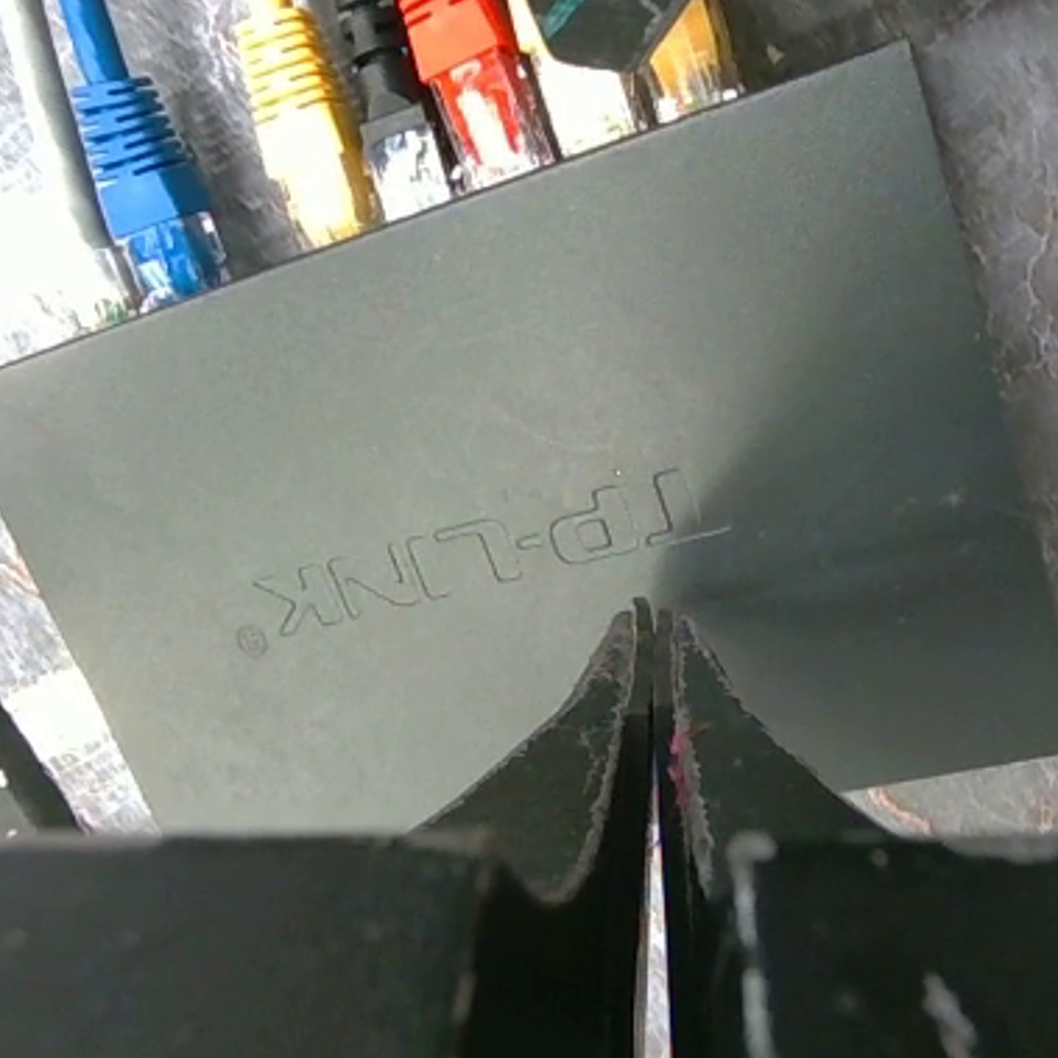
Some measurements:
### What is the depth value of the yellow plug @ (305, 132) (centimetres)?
15.8 centimetres

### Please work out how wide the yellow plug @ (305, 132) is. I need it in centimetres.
1.4 centimetres

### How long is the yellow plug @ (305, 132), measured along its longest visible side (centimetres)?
3.3 centimetres

